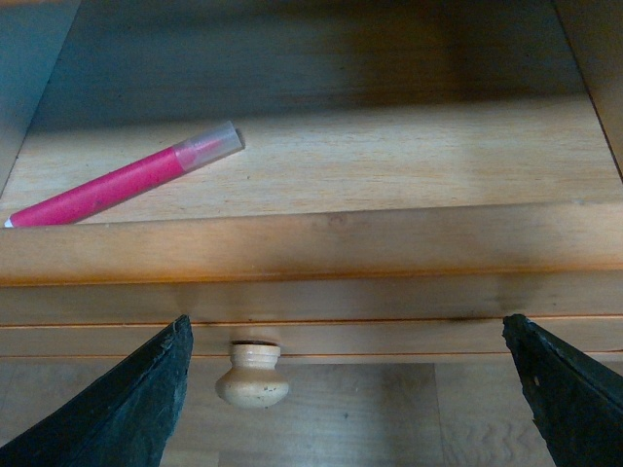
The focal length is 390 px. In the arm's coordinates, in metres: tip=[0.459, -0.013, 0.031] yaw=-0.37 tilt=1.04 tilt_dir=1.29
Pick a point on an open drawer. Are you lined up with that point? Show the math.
Open drawer: at (311, 248)
Spot straight below the gripper: (342, 325)
Gap right in the image ≈ -0.003 m
Gap up in the image ≈ 0.005 m
Image right, in the arm's axes = (cos(yaw), sin(yaw)) = (cos(-0.37), sin(-0.37)) = (0.932, -0.362)
Image up, in the arm's axes = (-sin(yaw), cos(yaw)) = (0.362, 0.932)
Move = gap right × image right + gap up × image up = -0.003 × (0.932, -0.362) + 0.005 × (0.362, 0.932) = (-0.001, 0.006) m
Goal = tip + move = (0.459, -0.013) + (-0.001, 0.006) = (0.458, -0.007) m
Distance to move = √((-0.001)² + 0.006²) = 0.006 m
Lined up (within 0.02 m)? 0.006 < 0.02, so yes
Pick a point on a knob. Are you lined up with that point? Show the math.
Knob: at (252, 375)
Spot straight below the gripper: (342, 325)
Gap right in the image ≈ -0.029 m
Gap up in the image ≈ -0.009 m
Image right, in the arm's axes = (cos(yaw), sin(yaw)) = (cos(-0.37), sin(-0.37)) = (0.932, -0.362)
Image up, in the arm's axes = (-sin(yaw), cos(yaw)) = (0.362, 0.932)
Move = gap right × image right + gap up × image up = -0.029 × (0.932, -0.362) + (-0.009) × (0.362, 0.932) = (-0.030, 0.002) m
Goal = tip + move = (0.459, -0.013) + (-0.030, 0.002) = (0.429, -0.011) m
Distance to move = √((-0.030)² + 0.002²) = 0.030 m
Lined up (within 0.02 m)? 0.030 ≥ 0.02, so no
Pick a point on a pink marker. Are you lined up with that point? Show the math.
Pink marker: at (128, 187)
Spot straight below the gripper: (342, 325)
Gap right in the image ≈ -0.107 m
Gap up in the image ≈ 0.085 m
Image right, in the arm's axes = (cos(yaw), sin(yaw)) = (cos(-0.37), sin(-0.37)) = (0.932, -0.362)
Image up, in the arm's axes = (-sin(yaw), cos(yaw)) = (0.362, 0.932)
Move = gap right × image right + gap up × image up = -0.107 × (0.932, -0.362) + 0.085 × (0.362, 0.932) = (-0.069, 0.118) m
Goal = tip + move = (0.459, -0.013) + (-0.069, 0.118) = (0.390, 0.105) m
Distance to move = √((-0.069)² + 0.118²) = 0.137 m
Lined up (within 0.02 m)? 0.137 ≥ 0.02, so no
